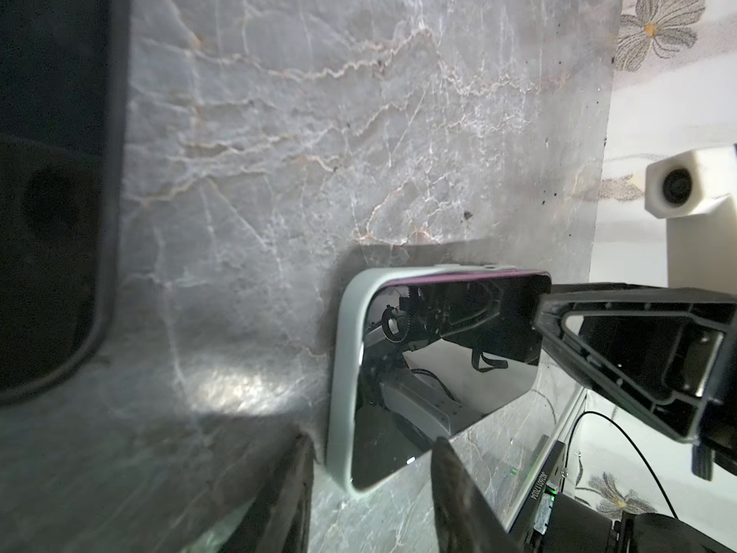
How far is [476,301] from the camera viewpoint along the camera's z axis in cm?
13.3

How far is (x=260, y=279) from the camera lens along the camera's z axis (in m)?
0.081

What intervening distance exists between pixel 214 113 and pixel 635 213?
63.0 centimetres

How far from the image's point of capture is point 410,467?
5.86 inches

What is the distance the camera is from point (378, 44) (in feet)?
0.330

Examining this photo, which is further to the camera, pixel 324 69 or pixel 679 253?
pixel 679 253

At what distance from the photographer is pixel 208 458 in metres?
0.077

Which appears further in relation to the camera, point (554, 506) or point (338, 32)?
point (554, 506)

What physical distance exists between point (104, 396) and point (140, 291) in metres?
0.020

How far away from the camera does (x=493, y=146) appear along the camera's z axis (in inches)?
6.75

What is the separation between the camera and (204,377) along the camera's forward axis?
0.074m

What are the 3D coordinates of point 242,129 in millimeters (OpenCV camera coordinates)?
(-30, -33, 73)

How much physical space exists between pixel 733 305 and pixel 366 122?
0.171 metres

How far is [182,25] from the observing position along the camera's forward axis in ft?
0.202

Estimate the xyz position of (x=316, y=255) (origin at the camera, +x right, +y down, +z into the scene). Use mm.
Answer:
(-16, -6, 93)

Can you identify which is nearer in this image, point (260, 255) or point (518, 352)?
point (260, 255)

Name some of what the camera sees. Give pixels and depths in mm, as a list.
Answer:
- phone case [343,373]: 98 mm

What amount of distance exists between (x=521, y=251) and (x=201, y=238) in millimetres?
217
